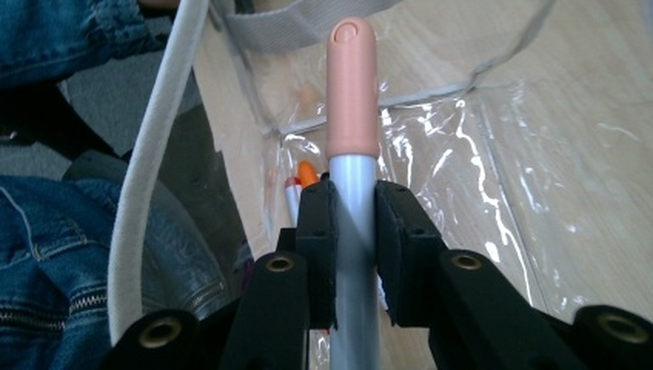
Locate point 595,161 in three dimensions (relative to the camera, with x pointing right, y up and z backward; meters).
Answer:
(0.242, 0.021, -0.299)

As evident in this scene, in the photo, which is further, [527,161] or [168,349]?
[527,161]

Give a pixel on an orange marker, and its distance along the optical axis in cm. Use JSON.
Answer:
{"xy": [307, 171], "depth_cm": 30.1}

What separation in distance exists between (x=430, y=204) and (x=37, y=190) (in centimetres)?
35.4

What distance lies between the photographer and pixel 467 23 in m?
0.341

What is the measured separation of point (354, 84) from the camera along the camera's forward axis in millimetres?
107

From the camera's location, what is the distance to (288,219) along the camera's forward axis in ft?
1.002

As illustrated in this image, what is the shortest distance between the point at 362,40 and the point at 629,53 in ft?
1.173

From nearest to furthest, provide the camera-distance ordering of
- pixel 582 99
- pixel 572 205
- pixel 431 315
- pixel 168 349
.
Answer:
pixel 168 349 → pixel 431 315 → pixel 572 205 → pixel 582 99

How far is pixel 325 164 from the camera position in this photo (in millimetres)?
314

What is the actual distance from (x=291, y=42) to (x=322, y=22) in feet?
0.067

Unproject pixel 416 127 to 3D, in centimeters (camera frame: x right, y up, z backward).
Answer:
(8.6, 5.5, -31.8)

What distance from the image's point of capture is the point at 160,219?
1.184 feet

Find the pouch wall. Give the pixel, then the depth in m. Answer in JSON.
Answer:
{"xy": [493, 168], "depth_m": 0.303}

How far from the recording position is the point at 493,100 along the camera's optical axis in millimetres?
319

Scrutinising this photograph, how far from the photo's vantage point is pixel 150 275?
30.6cm

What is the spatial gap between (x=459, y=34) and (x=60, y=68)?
414 millimetres

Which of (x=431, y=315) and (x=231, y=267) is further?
(x=231, y=267)

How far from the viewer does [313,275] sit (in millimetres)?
76
